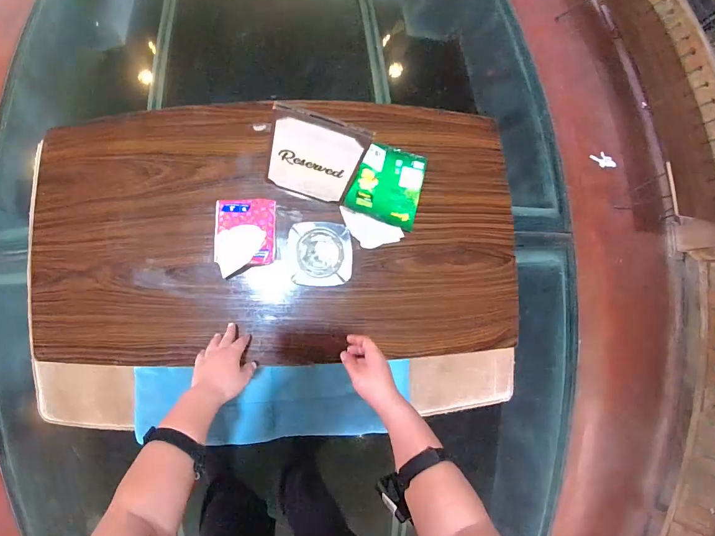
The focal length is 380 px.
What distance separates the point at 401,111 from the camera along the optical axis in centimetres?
70.6

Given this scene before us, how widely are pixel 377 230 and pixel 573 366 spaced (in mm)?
1049

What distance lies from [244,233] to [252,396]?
1.714 ft

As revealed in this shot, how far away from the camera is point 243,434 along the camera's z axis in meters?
0.91

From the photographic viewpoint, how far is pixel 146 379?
0.83 metres

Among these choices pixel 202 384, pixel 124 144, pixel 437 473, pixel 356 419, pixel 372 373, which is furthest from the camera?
pixel 356 419

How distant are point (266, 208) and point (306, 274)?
0.447ft

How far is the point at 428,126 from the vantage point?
0.71 m

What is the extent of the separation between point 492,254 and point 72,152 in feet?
2.82

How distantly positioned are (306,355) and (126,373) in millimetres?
655

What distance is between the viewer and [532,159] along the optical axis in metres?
1.32

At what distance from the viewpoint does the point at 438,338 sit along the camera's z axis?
689mm

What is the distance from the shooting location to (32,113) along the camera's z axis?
1002 mm

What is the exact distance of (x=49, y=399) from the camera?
0.85 m

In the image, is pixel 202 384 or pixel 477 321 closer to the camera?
pixel 202 384

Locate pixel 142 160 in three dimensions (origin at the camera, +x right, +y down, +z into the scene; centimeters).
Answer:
(-39.4, -20.8, 61.0)

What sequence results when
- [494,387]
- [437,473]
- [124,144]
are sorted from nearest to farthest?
[437,473] → [124,144] → [494,387]

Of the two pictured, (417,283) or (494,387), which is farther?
(494,387)

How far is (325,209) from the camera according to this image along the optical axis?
676 millimetres

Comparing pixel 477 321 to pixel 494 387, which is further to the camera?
pixel 494 387

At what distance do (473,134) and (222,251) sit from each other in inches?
21.22

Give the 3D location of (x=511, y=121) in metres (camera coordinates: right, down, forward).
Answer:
(0.644, -0.590, 1.382)

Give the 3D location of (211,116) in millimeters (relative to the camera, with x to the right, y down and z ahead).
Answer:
(-275, -301, 664)
